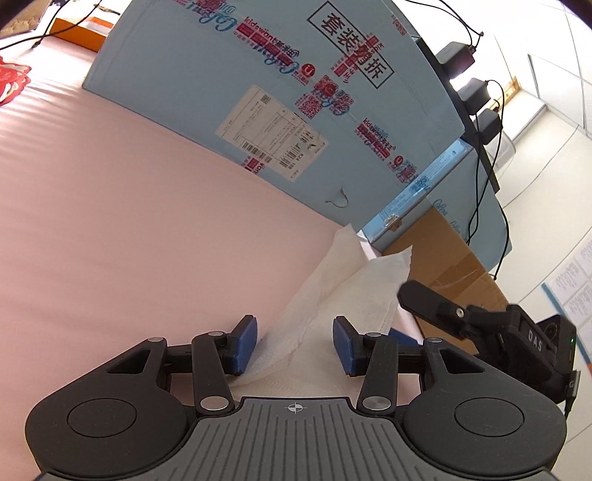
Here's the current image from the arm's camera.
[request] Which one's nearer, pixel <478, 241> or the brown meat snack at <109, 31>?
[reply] I can't find the brown meat snack in this picture.
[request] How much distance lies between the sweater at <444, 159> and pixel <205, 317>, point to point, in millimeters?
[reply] No sweater in view, so I can't say.
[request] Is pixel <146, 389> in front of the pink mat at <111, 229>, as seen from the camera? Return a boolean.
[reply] True
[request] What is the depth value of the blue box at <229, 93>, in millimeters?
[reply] 257 mm.
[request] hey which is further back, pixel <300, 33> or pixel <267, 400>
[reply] Pixel <300, 33>.
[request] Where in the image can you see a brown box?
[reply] <444, 255>
